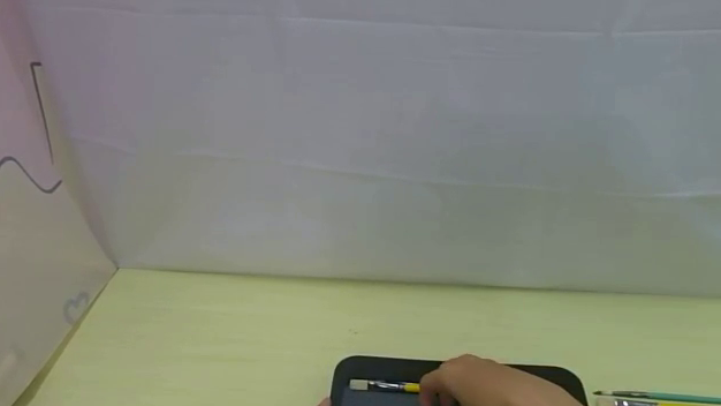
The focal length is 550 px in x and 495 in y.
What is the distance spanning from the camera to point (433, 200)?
645 millimetres

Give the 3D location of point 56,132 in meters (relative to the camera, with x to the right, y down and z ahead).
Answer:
(-0.397, -0.102, 0.720)

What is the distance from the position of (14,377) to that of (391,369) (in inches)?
16.29

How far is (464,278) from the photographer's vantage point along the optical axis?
721 mm

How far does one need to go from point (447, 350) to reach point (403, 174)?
241 millimetres

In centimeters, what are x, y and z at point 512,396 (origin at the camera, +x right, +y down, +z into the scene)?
(12.8, 18.1, 46.0)

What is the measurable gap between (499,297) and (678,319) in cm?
22.3

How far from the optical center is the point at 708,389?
603 millimetres

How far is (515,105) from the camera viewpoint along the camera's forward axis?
0.57 meters

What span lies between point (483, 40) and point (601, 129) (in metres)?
0.17

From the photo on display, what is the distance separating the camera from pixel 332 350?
66.1 centimetres

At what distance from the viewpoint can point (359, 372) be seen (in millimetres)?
631

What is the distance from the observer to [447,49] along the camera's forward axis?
0.54 metres

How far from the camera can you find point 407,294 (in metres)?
0.73

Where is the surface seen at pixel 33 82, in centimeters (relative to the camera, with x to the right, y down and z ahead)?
(-41.1, -16.7, 69.3)

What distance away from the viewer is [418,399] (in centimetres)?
58.7
